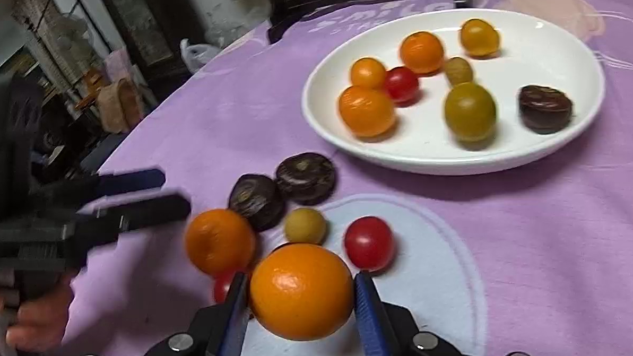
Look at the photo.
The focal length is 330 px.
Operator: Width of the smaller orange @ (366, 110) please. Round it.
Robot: about 4 cm
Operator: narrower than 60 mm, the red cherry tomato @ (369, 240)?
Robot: yes
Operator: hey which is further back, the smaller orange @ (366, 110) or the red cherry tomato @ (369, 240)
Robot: the smaller orange
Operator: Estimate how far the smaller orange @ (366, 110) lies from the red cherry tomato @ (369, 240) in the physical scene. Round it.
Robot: about 10 cm
